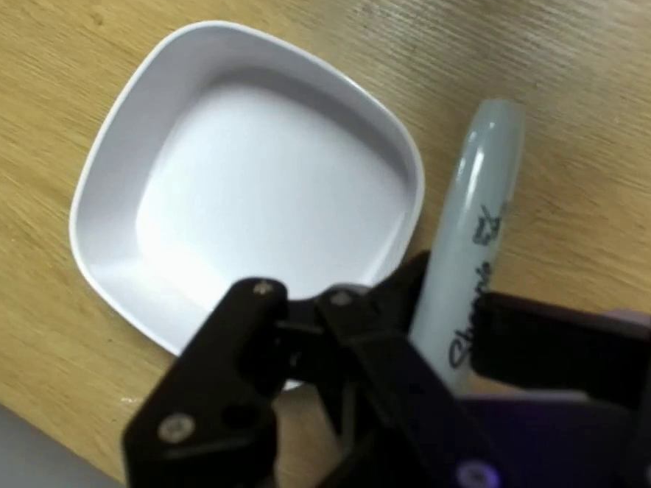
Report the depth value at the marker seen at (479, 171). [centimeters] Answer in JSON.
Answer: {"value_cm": 14.1}
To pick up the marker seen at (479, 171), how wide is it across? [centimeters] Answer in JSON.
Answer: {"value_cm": 1.6}
